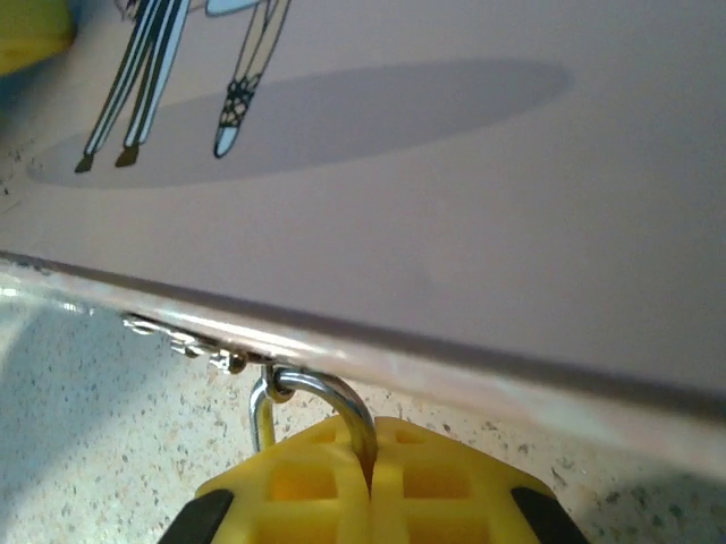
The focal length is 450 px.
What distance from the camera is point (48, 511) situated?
8.09 inches

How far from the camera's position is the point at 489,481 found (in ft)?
0.214

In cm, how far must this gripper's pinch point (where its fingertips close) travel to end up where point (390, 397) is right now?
3.2

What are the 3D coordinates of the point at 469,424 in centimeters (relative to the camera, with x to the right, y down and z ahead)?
(2.6, 3.7, 11.1)

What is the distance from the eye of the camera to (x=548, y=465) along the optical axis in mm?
99

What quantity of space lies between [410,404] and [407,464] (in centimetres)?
5.0

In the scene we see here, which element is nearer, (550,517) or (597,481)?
(550,517)

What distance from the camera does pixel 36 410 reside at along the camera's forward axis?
240 millimetres

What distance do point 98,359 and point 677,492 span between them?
0.235 metres

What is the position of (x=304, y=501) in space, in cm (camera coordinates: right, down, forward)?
(-0.8, 3.1, 6.1)

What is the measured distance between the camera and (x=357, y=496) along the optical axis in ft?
0.202

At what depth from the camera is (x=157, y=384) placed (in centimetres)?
18.6

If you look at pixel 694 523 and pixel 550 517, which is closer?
pixel 550 517

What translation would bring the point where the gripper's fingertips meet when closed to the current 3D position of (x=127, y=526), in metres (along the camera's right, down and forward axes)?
(-0.094, 0.063, 0.078)

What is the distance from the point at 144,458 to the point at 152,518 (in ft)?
0.076

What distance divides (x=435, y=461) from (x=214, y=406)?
0.114 metres

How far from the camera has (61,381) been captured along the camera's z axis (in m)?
0.233

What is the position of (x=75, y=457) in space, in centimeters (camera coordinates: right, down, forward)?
(-13.5, 8.5, 20.5)

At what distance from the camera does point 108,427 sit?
0.646 ft

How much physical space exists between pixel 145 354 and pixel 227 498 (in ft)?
0.513

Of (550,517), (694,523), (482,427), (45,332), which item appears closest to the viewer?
(550,517)

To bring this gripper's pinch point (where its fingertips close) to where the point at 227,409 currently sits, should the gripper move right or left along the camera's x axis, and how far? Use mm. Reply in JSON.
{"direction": "left", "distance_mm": 51}

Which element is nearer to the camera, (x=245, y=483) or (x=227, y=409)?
(x=245, y=483)

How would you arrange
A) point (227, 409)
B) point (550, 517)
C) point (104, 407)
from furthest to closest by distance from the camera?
point (104, 407)
point (227, 409)
point (550, 517)

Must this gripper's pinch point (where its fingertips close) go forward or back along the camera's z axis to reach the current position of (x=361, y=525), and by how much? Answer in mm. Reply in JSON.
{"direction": "back", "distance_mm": 37}

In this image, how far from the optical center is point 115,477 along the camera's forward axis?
0.184 m

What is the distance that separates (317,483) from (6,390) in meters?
0.290
